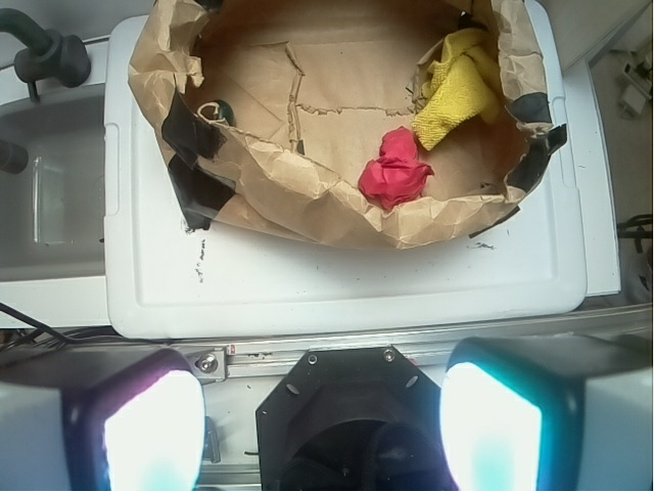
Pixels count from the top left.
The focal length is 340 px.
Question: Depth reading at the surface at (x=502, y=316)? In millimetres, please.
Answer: Approx. 282 millimeters.

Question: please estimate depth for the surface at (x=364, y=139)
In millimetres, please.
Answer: Approx. 275 millimeters.

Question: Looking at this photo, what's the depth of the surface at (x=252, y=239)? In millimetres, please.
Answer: Approx. 286 millimeters.

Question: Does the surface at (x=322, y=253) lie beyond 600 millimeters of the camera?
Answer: No.

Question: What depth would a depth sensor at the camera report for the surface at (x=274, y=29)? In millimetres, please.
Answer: Approx. 282 millimeters.

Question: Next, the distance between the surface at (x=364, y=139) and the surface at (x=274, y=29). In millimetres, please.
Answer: Approx. 126 millimeters.

